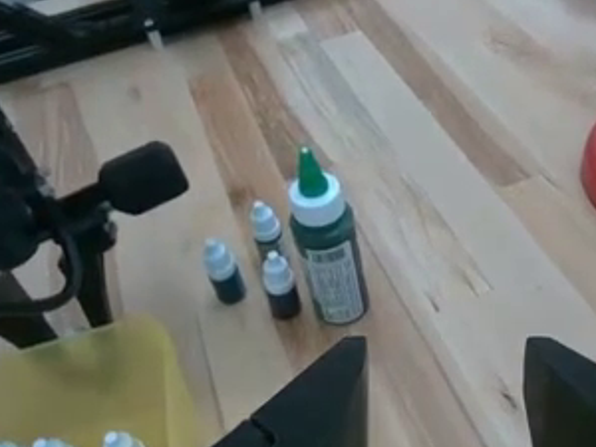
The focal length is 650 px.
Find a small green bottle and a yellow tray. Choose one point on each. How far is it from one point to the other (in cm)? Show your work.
Small green bottle: pixel (324, 225), depth ~ 33.5 cm
Yellow tray: pixel (72, 388), depth ~ 33.2 cm
Gap across the image ~ 15.5 cm
Depth gap = 33.5 - 33.2 = 0.3 cm
Total distance = sqrt(gap across the image**2 + depth gap**2) = sqrt(15.5**2 + 0.3**2) = 15.5 cm
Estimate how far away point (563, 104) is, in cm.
52.1
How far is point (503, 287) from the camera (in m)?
0.400
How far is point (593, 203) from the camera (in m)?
0.439
